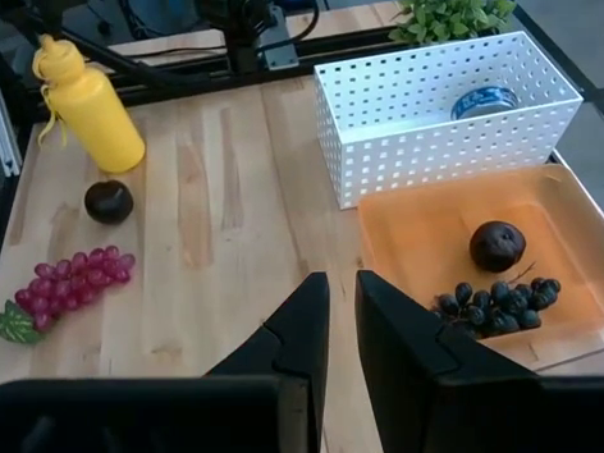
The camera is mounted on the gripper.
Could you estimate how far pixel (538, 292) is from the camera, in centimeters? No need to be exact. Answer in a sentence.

Along the camera's viewing axis, pixel (538, 292) is 41 centimeters out.

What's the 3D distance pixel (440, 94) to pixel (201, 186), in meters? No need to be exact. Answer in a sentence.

Measured point to point, pixel (440, 94) and pixel (201, 186) are 0.36 meters apart.

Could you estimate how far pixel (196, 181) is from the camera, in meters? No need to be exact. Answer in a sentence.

The distance from the camera to pixel (196, 181) is 0.59 meters.

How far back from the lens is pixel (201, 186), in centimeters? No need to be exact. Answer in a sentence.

Along the camera's viewing axis, pixel (201, 186) is 58 centimeters out.

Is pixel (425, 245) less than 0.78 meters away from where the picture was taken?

yes

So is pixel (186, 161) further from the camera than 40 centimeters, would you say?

yes

